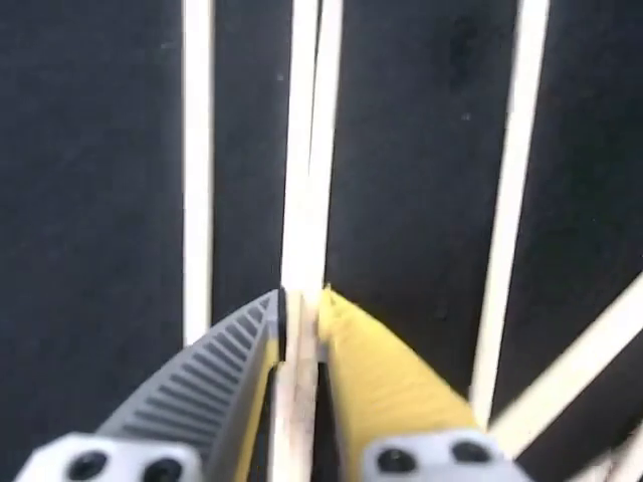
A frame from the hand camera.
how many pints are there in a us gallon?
there are 8 pints in a us gallon.
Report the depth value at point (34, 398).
12.1cm
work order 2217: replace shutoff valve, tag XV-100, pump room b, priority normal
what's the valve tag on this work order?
XV-100
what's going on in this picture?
a gripper with one grey and one yellow finger is closing around pale, thin sticks on a dark surface, with more sticks lying nearby.
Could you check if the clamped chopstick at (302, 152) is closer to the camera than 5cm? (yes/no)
No
